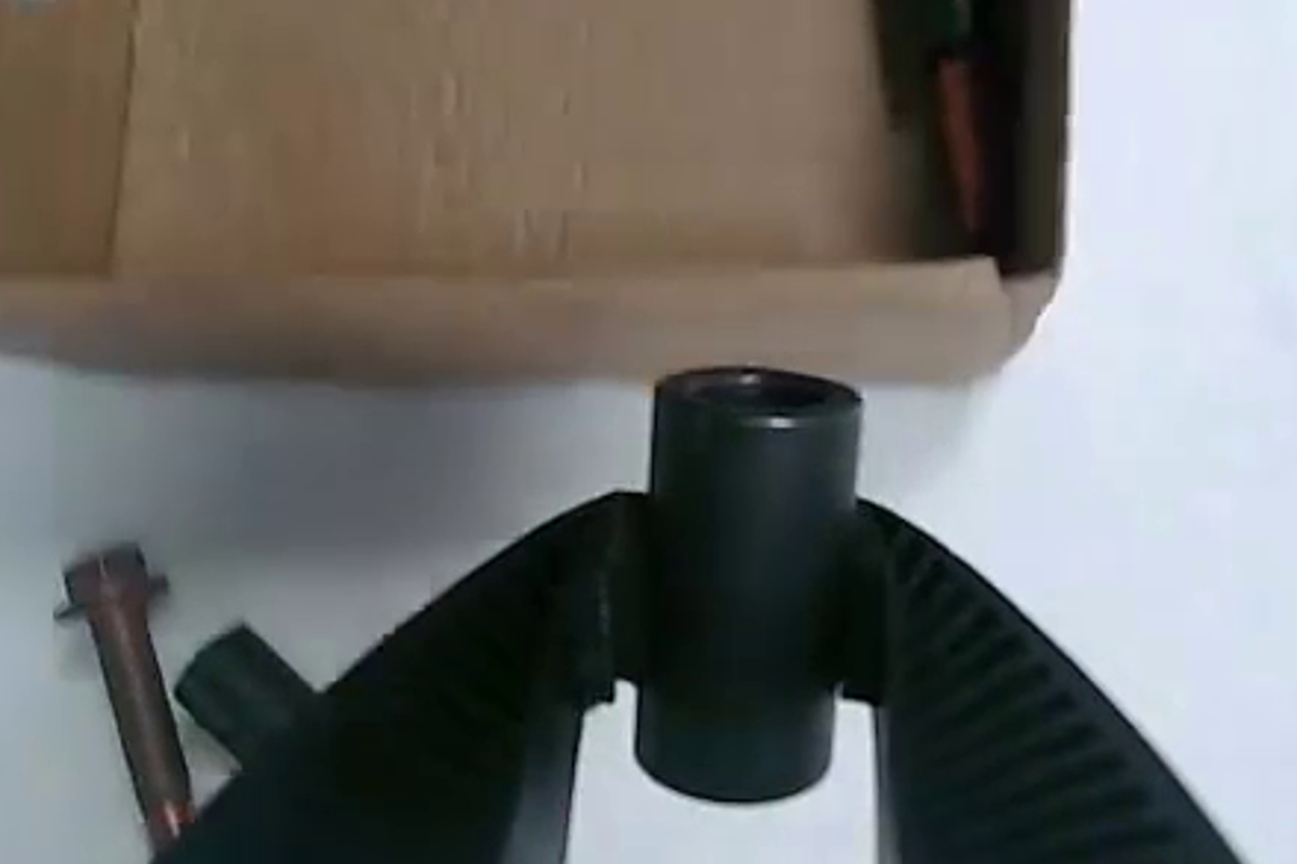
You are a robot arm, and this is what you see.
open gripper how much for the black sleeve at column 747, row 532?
2.1 centimeters
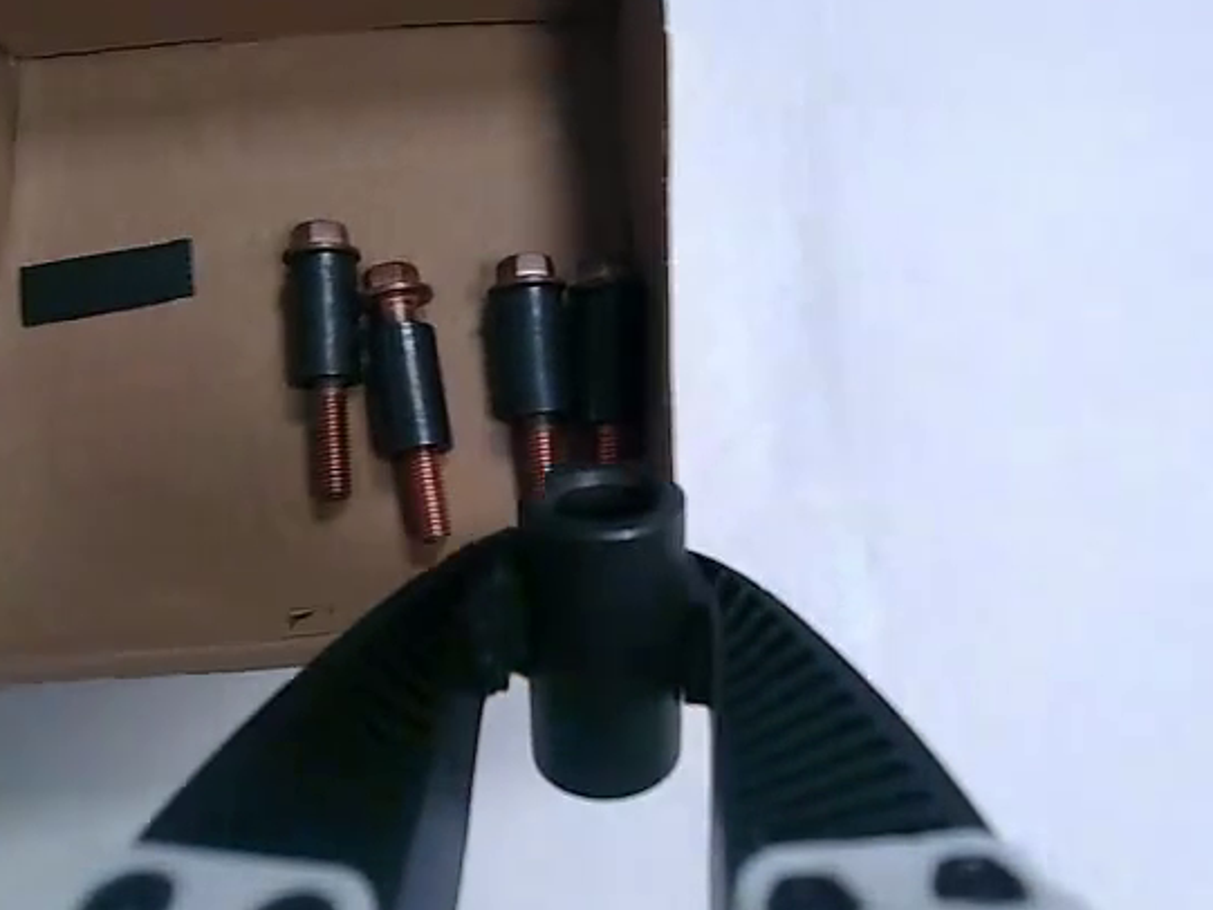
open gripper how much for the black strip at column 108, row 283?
1.7 centimeters
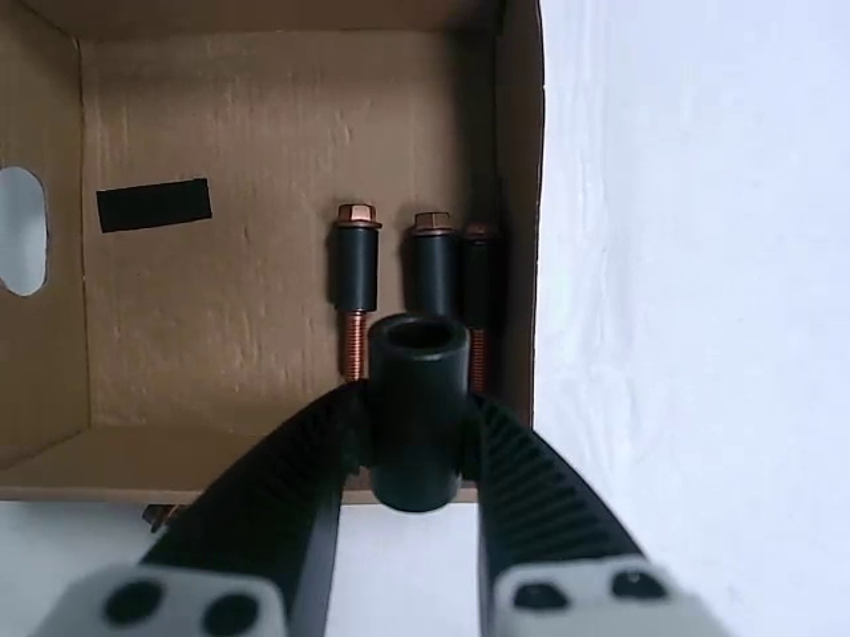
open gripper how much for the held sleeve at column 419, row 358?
1.9 centimeters
